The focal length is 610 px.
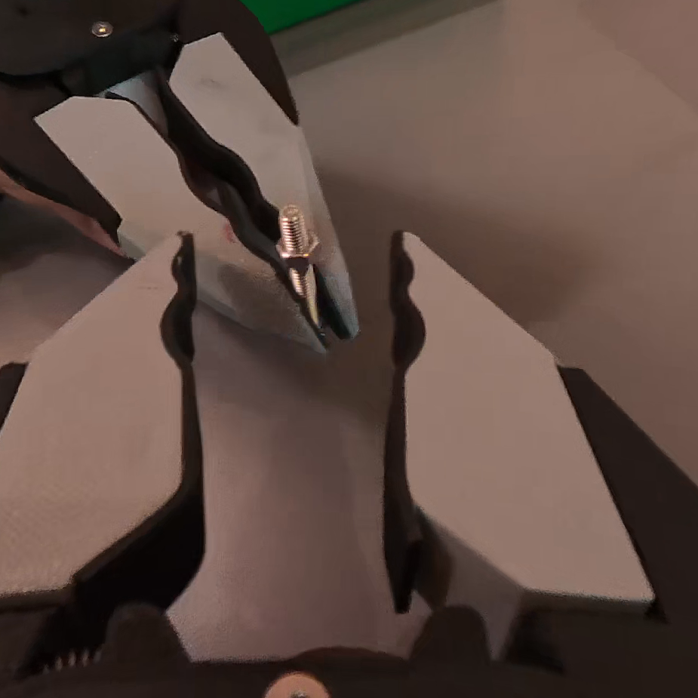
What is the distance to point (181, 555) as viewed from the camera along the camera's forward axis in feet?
0.244

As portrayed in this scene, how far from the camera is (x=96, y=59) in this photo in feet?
0.543

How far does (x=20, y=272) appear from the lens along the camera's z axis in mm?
276

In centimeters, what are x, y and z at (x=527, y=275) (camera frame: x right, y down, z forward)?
(6.7, -3.0, 24.2)

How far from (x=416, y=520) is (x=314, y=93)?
0.287 meters

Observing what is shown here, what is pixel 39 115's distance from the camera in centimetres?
15.6

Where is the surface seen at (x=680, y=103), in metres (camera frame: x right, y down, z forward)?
(0.145, -0.111, 0.276)

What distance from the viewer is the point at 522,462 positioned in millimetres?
81

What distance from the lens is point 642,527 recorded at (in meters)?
0.075

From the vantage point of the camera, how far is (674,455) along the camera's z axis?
0.203 m

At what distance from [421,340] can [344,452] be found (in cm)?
12.0

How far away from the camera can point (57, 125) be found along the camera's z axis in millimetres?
156

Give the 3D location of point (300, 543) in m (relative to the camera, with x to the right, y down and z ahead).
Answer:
(-0.017, 0.061, 0.202)

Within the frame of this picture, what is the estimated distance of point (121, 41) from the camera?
166 millimetres
